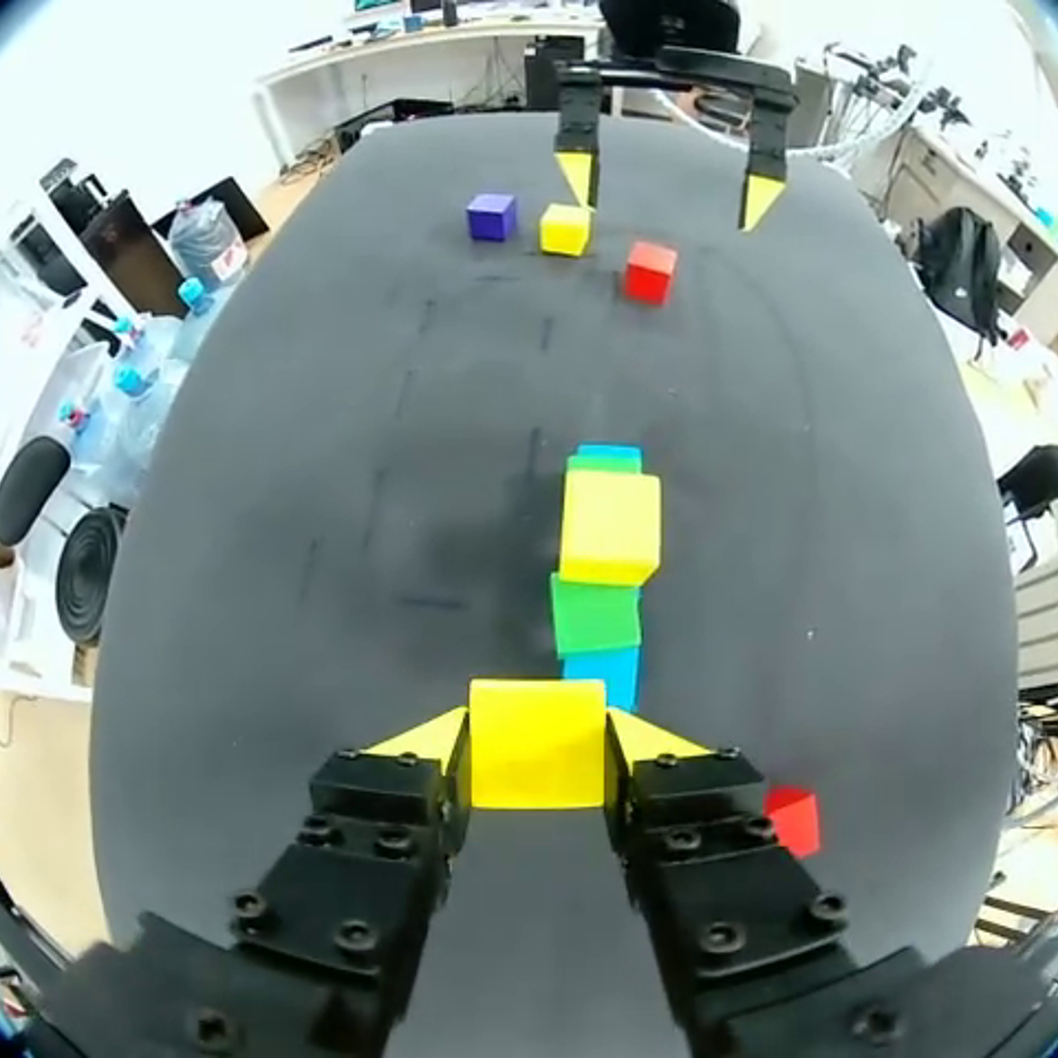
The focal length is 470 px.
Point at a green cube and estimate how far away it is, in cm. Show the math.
Position in the image: (596, 616)
Endpoints: (554, 614), (638, 614)
Apparent size = 638 - 554 = 84 px
Actual size ≈ 3.0 cm
Depth = focal length · actual size / apparent size = 470 · 3.0 / 84 = 16.8 cm
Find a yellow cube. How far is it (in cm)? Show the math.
Position in the image: (611, 530)
Endpoints: (562, 524), (661, 531)
Apparent size = √((661 - 562)² + (531 - 524)²) = 99 px
Actual size ≈ 3.1 cm
Depth = focal length · actual size / apparent size = 470 · 3.1 / 99 = 14.7 cm
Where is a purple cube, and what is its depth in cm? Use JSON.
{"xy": [494, 210], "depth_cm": 29.0}
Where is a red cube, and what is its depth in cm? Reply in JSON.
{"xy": [651, 270], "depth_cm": 26.4}
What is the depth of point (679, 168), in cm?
36.6
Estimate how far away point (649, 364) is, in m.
0.271
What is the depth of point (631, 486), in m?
0.147
